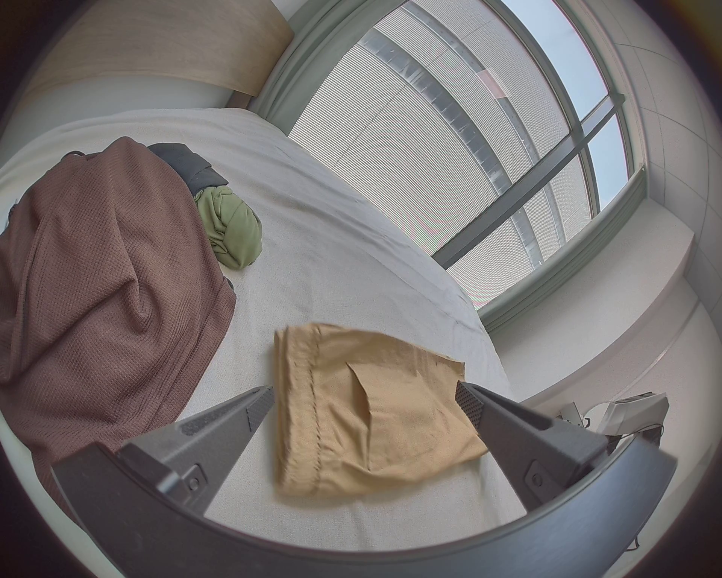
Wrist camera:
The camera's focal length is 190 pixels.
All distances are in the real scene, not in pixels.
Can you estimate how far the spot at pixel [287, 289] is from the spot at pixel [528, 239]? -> Around 1849mm.
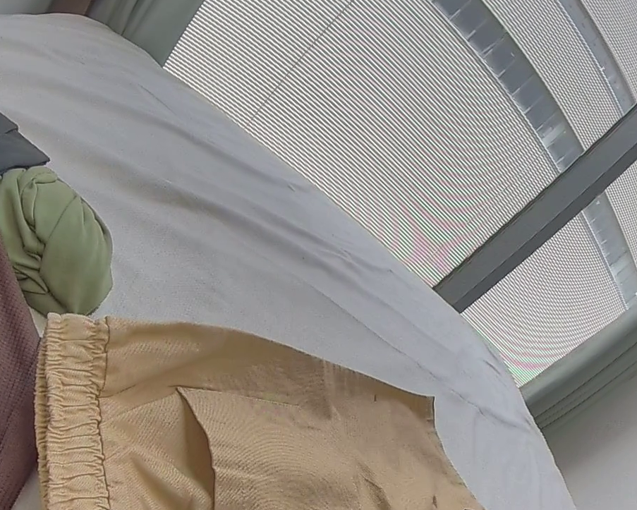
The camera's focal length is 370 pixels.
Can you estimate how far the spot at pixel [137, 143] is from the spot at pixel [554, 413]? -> Around 2083mm.
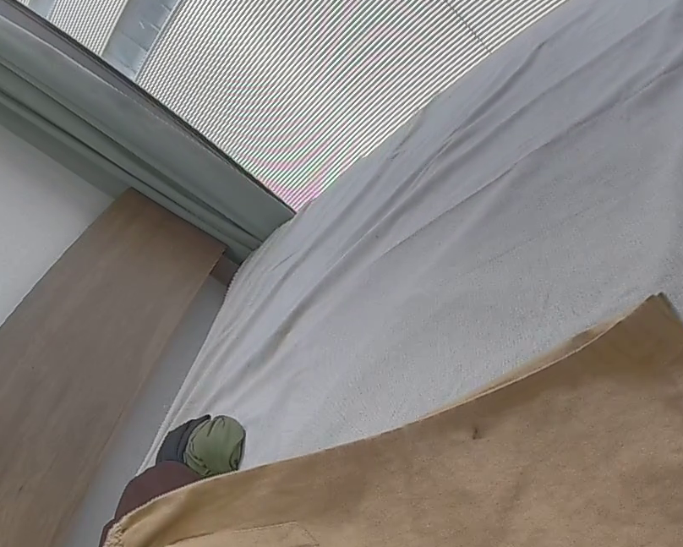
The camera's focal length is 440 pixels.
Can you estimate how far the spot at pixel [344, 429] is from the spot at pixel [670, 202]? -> Around 330mm.
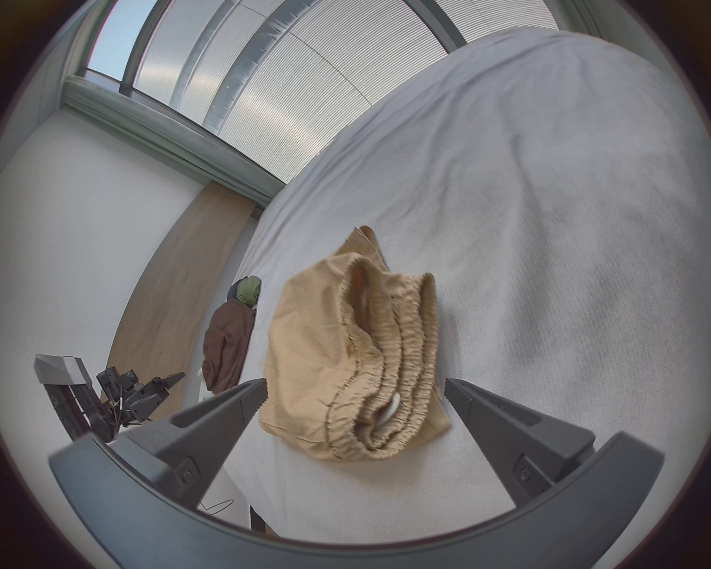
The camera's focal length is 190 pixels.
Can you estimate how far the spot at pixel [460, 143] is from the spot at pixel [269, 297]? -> Around 499mm.
